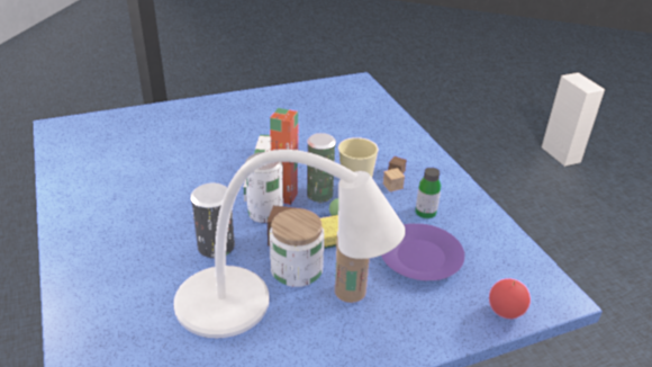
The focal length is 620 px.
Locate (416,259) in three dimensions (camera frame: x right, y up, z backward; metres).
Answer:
(0.161, -0.135, -1.096)

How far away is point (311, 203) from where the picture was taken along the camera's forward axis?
122.7cm

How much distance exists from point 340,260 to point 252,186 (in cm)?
25.0

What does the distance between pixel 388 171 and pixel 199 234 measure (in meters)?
0.417

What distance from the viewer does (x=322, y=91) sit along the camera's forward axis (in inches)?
63.56

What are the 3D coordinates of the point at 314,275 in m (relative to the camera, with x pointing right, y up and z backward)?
(-0.020, -0.153, -1.031)

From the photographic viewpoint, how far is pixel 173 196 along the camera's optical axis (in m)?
1.233

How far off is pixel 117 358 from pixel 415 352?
44.2 cm

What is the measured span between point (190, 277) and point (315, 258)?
0.686 ft

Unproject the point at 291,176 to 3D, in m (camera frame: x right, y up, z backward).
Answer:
(-0.065, 0.014, -1.184)

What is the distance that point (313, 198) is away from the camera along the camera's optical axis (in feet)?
4.007

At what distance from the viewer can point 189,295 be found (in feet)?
3.255

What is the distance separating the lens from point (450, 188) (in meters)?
1.281

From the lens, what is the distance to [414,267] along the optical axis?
1.079 m

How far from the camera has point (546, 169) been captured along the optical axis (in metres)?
2.552

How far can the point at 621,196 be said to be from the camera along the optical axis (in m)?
2.412
